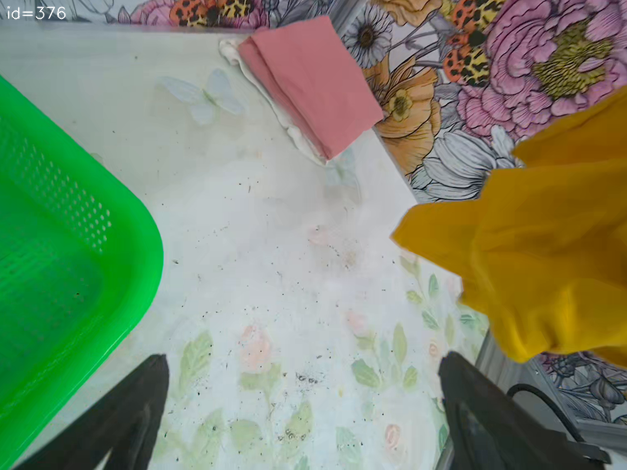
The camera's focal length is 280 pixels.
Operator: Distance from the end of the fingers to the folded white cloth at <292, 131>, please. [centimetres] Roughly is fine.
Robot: About 41 centimeters
